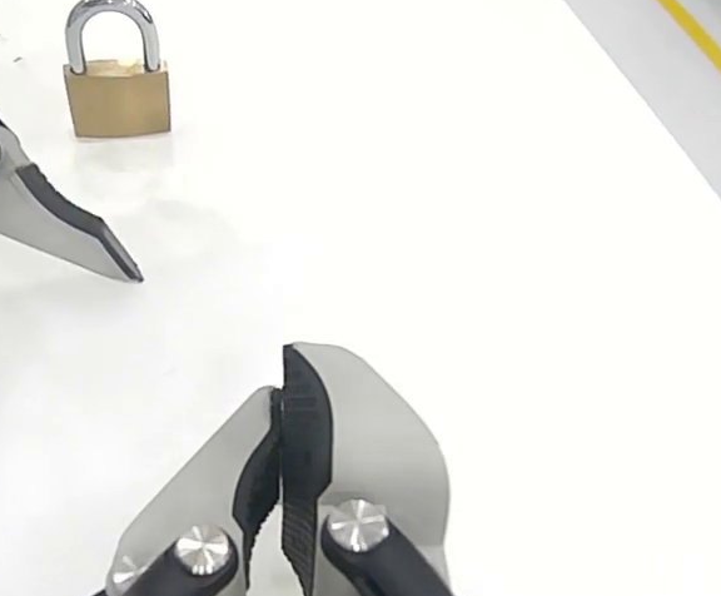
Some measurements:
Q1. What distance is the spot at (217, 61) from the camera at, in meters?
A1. 0.321 meters.

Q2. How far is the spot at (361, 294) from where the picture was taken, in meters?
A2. 0.252 meters.

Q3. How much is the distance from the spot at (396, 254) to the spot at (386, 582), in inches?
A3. 8.0 inches.

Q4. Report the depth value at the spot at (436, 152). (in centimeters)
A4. 31.4 centimeters.

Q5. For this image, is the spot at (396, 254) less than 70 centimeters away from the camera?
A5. Yes.

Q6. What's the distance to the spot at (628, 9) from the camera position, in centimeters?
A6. 218.4 centimeters.

